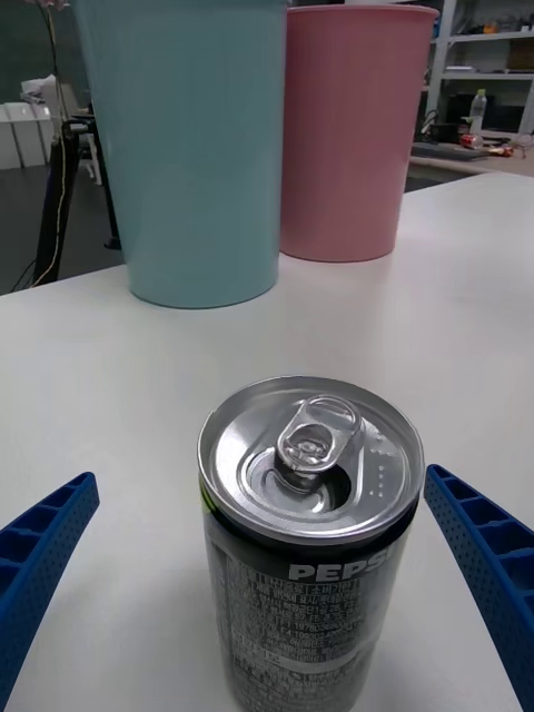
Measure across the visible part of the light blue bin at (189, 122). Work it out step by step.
Real size ≈ 13.9 cm
Edges: (105, 154), (280, 154)
Size in pixels = 280 - 105 = 175 px
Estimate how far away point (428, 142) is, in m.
1.994
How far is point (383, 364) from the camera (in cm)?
31.3
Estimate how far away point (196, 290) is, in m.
0.376
